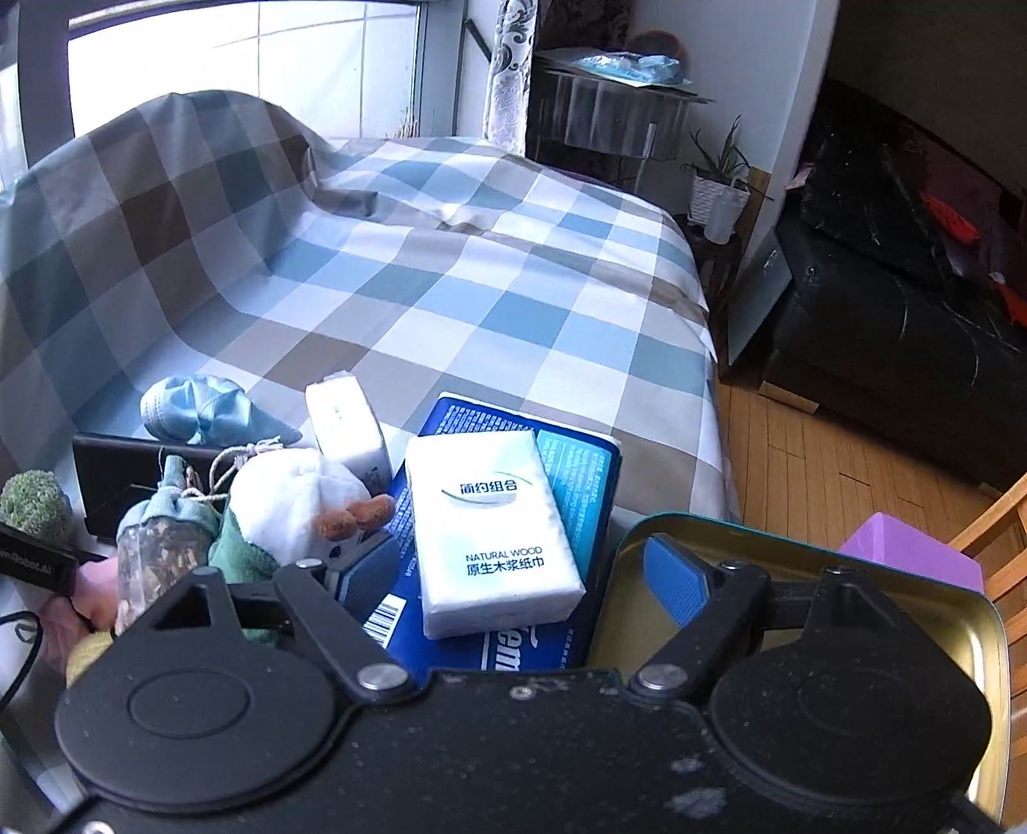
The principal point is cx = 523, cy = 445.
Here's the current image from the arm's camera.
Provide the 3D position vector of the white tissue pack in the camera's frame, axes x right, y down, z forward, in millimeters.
(-11, 40, 148)
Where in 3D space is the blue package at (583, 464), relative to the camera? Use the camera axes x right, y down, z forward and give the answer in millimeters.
(25, 18, 216)
